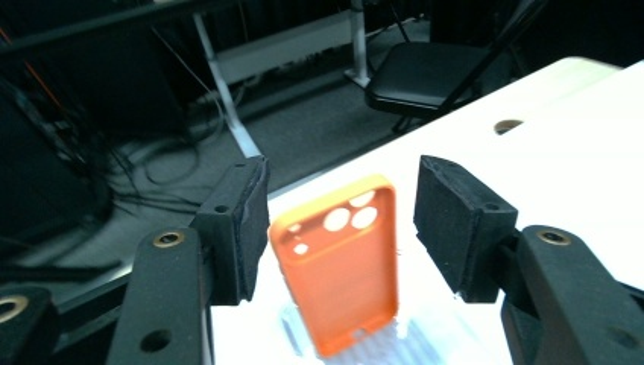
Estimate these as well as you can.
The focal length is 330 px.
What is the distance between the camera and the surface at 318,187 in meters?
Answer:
It's roughly 0.428 meters from the lens.
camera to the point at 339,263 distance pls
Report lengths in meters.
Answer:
0.214 meters, roughly.
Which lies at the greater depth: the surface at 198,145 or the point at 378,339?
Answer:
The surface at 198,145, I'd say.
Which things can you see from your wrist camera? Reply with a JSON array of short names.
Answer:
["gripper fingers", "orange phone case", "clear plastic item", "white table", "black chair", "metal table leg", "cables"]
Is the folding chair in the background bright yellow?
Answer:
No, it's black.
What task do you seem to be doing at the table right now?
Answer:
Picking up or placing a phone case
